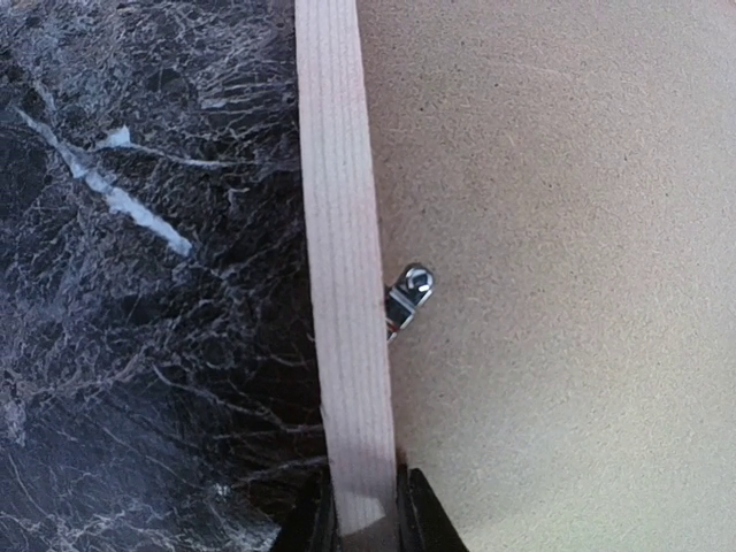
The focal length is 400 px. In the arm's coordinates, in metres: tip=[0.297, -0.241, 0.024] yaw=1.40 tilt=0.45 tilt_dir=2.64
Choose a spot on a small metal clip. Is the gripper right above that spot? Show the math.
Small metal clip: at (412, 288)
Spot straight below the gripper: (367, 486)
Gap right in the image ≈ 0.013 m
Gap up in the image ≈ 0.051 m
Image right, in the arm's axes = (cos(yaw), sin(yaw)) = (cos(1.40), sin(1.40)) = (0.170, 0.985)
Image up, in the arm's axes = (-sin(yaw), cos(yaw)) = (-0.985, 0.170)
Move = gap right × image right + gap up × image up = 0.013 × (0.170, 0.985) + 0.051 × (-0.985, 0.170) = (-0.048, 0.021) m
Goal = tip + move = (0.297, -0.241) + (-0.048, 0.021) = (0.249, -0.220) m
Distance to move = √((-0.048)² + 0.021²) = 0.052 m
Lined up (within 0.02 m)? 0.052 ≥ 0.02, so no
